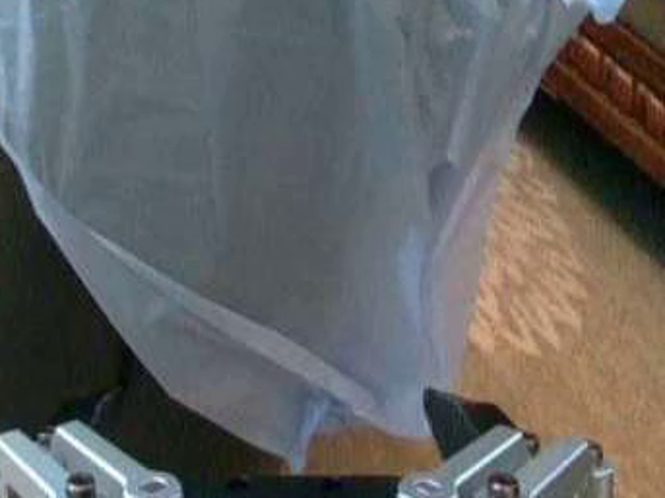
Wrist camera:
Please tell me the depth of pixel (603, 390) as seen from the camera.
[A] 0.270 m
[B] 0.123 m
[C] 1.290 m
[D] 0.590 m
D

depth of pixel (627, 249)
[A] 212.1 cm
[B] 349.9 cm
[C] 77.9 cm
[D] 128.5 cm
C

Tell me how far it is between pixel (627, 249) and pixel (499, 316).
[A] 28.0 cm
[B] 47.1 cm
A

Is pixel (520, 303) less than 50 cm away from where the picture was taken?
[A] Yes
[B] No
B

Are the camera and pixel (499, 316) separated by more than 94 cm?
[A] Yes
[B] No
B

